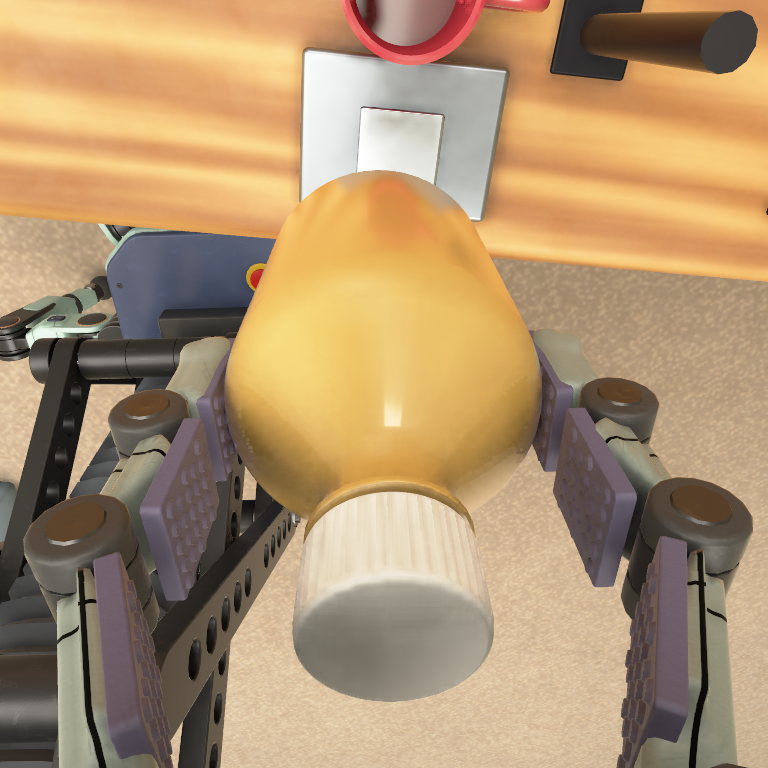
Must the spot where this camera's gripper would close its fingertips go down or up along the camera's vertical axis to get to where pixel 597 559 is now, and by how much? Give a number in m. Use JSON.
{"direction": "down", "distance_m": 0.026}

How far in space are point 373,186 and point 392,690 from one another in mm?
123

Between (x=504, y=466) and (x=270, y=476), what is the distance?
0.157ft

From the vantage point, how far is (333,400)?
10.6 centimetres

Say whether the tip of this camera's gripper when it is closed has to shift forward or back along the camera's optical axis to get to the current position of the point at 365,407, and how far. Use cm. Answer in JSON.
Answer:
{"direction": "back", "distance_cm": 3.5}

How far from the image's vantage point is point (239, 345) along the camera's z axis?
121 millimetres

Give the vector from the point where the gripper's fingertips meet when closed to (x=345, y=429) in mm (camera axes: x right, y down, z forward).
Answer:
(-7, 3, -35)

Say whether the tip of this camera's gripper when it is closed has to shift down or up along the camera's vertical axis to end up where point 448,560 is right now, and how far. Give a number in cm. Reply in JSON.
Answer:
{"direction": "down", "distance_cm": 1.9}

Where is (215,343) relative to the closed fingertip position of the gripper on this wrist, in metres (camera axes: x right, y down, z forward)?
(-0.039, -0.014, 0.000)

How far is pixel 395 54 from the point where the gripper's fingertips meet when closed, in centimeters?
21.6

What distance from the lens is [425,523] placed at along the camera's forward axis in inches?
3.33

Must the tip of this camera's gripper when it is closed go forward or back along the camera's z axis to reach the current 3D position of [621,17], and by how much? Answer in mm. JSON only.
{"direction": "forward", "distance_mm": 154}

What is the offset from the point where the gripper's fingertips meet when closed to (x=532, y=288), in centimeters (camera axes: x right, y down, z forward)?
(30.2, -19.9, 108.7)

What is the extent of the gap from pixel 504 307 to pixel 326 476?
48 mm

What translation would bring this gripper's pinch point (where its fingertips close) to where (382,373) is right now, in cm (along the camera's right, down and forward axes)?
(0.0, -0.6, -3.4)

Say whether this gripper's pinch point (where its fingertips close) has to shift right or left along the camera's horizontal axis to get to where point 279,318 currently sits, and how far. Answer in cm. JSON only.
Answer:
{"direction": "left", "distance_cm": 2.0}

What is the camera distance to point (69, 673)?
0.254ft

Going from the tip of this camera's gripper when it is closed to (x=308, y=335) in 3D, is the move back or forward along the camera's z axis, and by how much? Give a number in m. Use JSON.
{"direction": "back", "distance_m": 0.030}

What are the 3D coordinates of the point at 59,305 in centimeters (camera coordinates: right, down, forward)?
(-57.1, -13.8, 106.3)

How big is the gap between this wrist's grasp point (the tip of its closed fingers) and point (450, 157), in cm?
27.3
